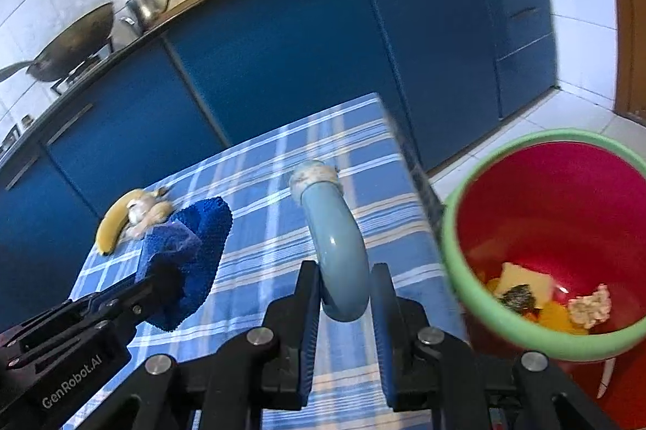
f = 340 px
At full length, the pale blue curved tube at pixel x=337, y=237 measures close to 0.057 metres.
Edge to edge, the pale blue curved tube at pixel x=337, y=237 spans 0.017 metres.
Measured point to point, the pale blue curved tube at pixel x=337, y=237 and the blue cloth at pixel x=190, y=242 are 0.102 metres apart.
